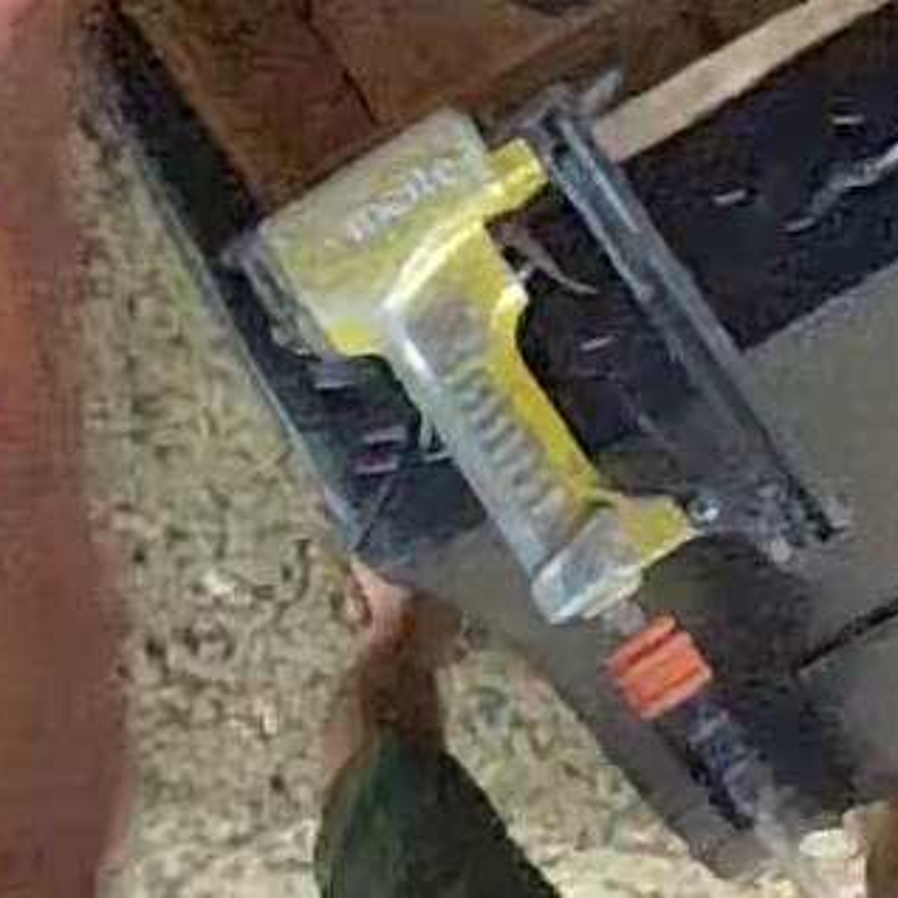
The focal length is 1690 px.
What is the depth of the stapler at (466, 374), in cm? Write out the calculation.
Edges: (365, 152), (787, 828)
Physical size ≈ 27.2 cm
Size in pixels = √((787 - 365)² + (828 - 152)²) = 797 px
Distance = focal length · physical size / size in pixels = 1690 · 27.2 / 797 = 57.7 cm
